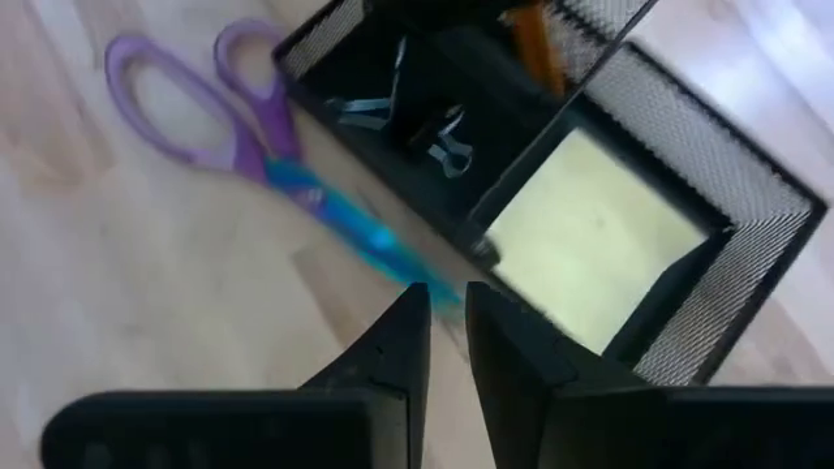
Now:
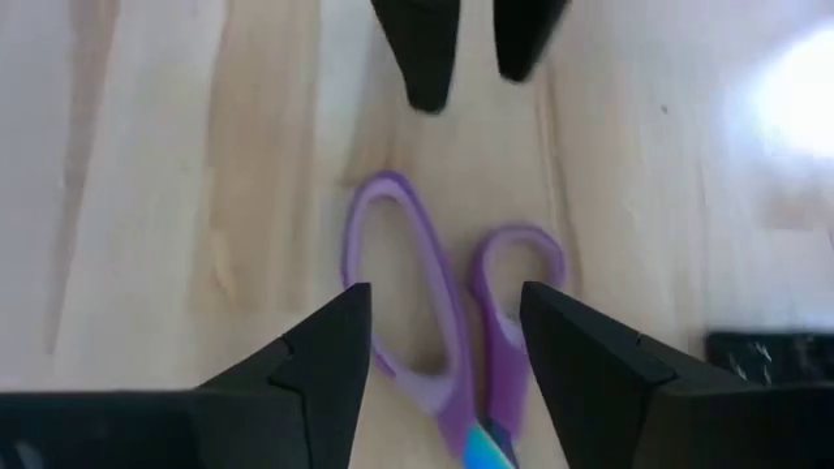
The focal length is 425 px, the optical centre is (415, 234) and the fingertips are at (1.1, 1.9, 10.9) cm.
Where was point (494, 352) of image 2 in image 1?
[257, 112]
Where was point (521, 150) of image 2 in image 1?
out of view
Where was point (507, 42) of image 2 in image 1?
out of view
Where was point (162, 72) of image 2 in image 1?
out of view
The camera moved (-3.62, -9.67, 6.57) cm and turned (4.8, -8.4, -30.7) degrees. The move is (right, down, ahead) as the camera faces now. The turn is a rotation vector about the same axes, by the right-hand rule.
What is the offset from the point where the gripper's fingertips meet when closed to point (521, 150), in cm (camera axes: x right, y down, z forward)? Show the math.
Same point in image 1: out of view, so can't triangulate
Estimated depth ≈ 17.2 cm
Right of the camera = (x - centre x) * depth / focal length = (521 - 415) * 17.2 / 425 = 4.3 cm
Down from the camera = (y - centre y) * depth / focal length = (150 - 234) * 17.2 / 425 = -3.4 cm
From the fingertips = (right, down, depth) - fingertips = (4.3, -3.4, 17.2) - (1.1, 1.9, 10.9) = (3.2, -5.3, 6.3) cm
Is that point where the fingertips would close? no
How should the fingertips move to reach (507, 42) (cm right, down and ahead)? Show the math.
Same point in image 1: out of view, so can't triangulate
Estimated depth ≈ 14.7 cm
Right of the camera = (x - centre x) * depth / focal length = (507 - 415) * 14.7 / 425 = 3.2 cm
Down from the camera = (y - centre y) * depth / focal length = (42 - 234) * 14.7 / 425 = -6.6 cm
From the fingertips = (right, down, depth) - fingertips = (3.2, -6.6, 14.7) - (1.1, 1.9, 10.9) = (2.1, -8.5, 3.8) cm
Is that point where the fingertips would close? no
